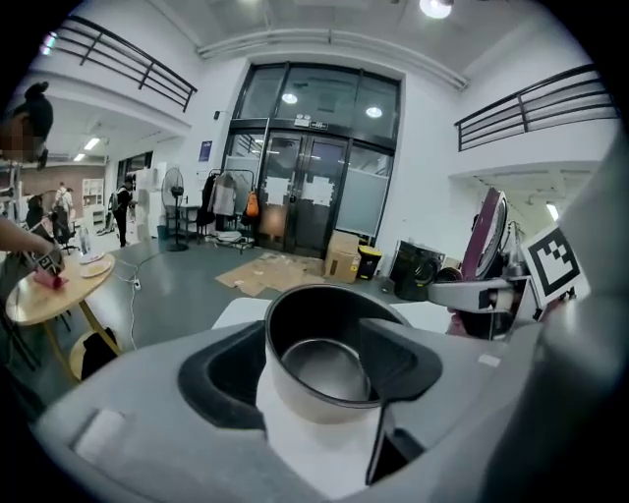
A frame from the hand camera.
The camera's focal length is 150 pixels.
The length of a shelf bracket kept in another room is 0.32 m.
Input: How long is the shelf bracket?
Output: 0.32 m
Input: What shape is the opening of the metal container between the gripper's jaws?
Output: Round
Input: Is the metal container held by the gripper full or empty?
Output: The metal container is empty.
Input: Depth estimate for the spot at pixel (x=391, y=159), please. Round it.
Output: About 2.5 meters.
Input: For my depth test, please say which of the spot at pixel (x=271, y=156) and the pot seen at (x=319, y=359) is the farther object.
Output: My answer is the spot at pixel (x=271, y=156).
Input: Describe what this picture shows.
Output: A wide-angle view from a gripper holding an empty metal pot in a large white-walled room with tall glass doors, a standing fan, a clothes rack, flattened cardboard on the floor and people on the left.
